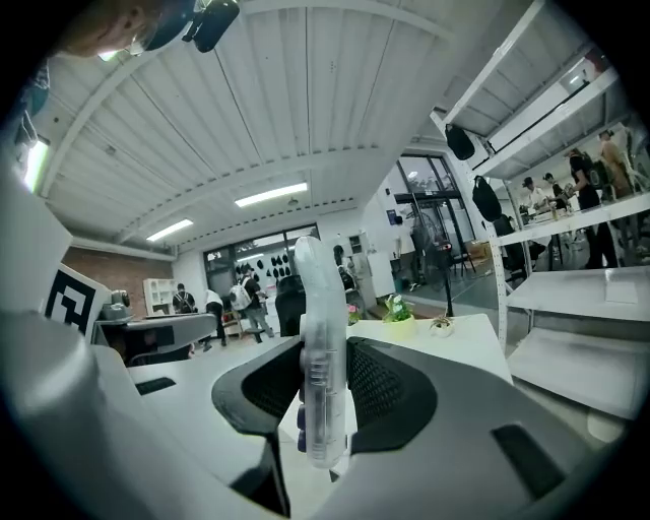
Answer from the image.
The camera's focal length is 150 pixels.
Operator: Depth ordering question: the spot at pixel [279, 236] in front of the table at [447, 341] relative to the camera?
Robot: no
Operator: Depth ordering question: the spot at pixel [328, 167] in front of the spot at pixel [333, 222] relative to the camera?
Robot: yes
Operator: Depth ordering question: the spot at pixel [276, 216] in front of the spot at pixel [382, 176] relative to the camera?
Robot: no
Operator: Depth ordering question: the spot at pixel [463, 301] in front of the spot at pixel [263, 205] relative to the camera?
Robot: yes
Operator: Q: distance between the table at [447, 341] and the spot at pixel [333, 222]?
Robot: 3.75 m
